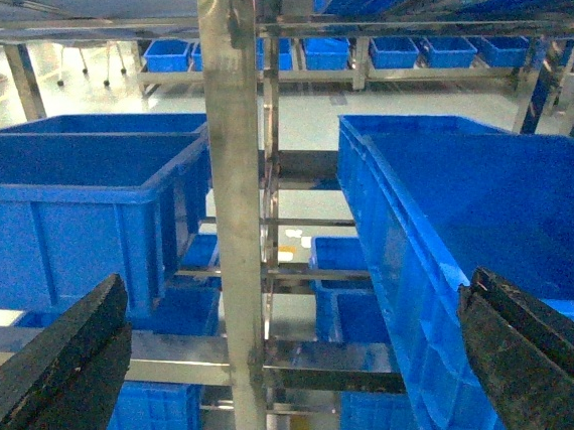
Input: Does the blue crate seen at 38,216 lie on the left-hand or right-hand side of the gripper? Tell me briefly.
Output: In this image, the blue crate seen at 38,216 sits on the gripper's left.
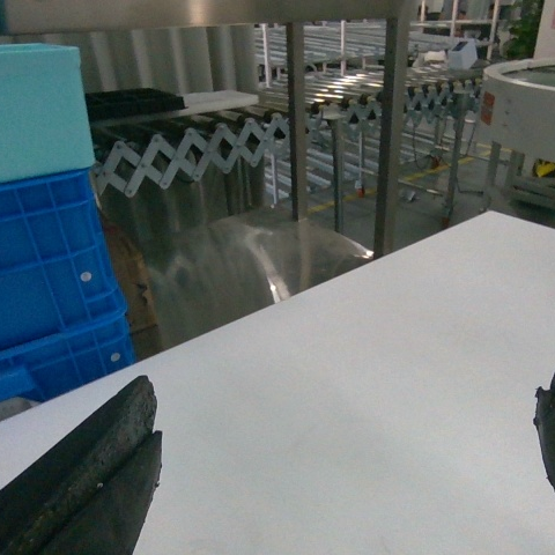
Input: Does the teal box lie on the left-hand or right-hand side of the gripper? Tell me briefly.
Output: In this image, the teal box sits on the gripper's left.
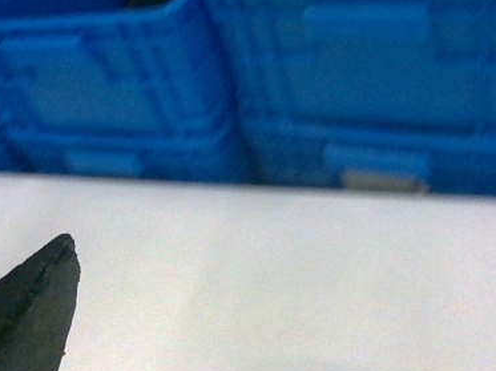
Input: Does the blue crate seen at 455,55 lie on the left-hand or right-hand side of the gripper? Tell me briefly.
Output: In this image, the blue crate seen at 455,55 sits on the gripper's right.
